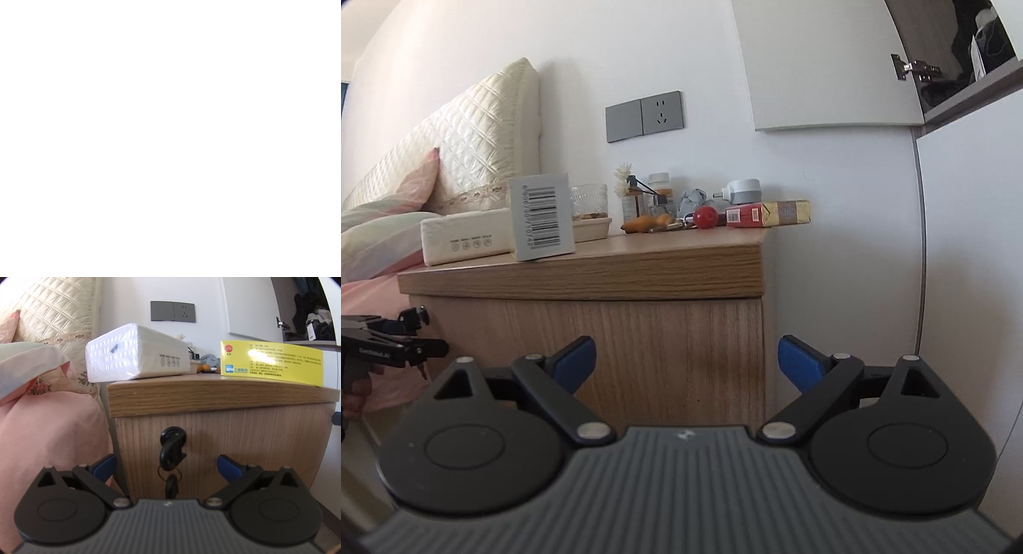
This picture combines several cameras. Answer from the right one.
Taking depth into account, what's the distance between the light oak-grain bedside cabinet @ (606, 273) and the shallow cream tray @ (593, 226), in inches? ~11.5 inches
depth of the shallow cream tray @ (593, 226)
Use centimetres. ~43.4 centimetres
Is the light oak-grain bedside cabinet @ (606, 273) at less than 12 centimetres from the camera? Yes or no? no
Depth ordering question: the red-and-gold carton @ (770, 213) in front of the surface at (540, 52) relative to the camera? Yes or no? yes
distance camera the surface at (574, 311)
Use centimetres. ~18.1 centimetres
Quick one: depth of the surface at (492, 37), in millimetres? ~671 millimetres
